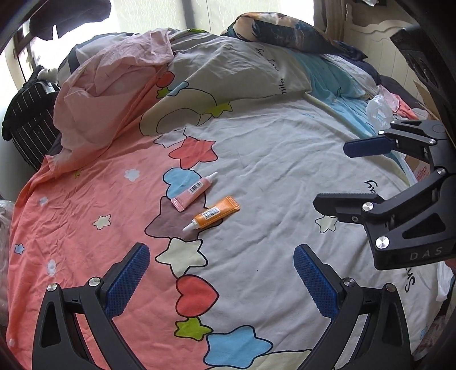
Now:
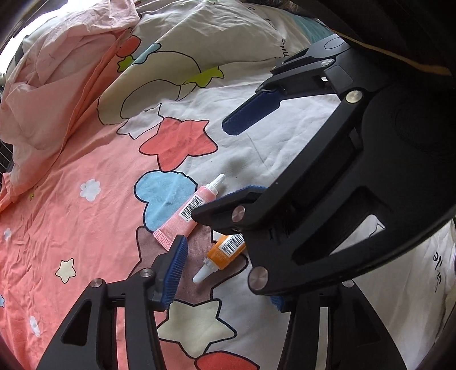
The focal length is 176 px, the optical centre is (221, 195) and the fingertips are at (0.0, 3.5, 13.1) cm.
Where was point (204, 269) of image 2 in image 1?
[191, 224]
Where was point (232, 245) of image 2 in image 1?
[209, 213]
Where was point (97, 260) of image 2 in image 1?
[130, 214]
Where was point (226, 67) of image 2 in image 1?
[235, 103]
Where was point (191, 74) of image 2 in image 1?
[209, 106]
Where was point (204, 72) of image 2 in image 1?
[218, 106]
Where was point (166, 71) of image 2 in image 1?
[191, 102]
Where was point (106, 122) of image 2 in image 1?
[145, 133]
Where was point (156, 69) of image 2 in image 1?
[184, 100]
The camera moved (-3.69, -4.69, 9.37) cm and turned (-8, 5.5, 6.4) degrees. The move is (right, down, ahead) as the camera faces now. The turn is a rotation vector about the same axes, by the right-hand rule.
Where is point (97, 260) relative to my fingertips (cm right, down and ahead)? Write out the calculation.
Same point in image 1: (130, 214)
Lens distortion: too large to triangulate
Depth: about 12.3 cm
Right of the camera: about -11.3 cm
Down from the camera: about 6.0 cm
From the fingertips = (right, down, depth) - fingertips = (-11.3, 6.0, 12.3) - (0.0, 3.5, 13.1) = (-11.3, 2.5, -0.8) cm
Would closing now pinch that exact spot? no
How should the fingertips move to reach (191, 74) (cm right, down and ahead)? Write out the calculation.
Same point in image 1: (209, 106)
Lens distortion: too large to triangulate
Depth: about 23.5 cm
Right of the camera: about -4.9 cm
Down from the camera: about -19.7 cm
From the fingertips = (right, down, depth) - fingertips = (-4.9, -19.7, 23.5) - (0.0, 3.5, 13.1) = (-4.9, -23.2, 10.4) cm
Would closing now pinch that exact spot? no
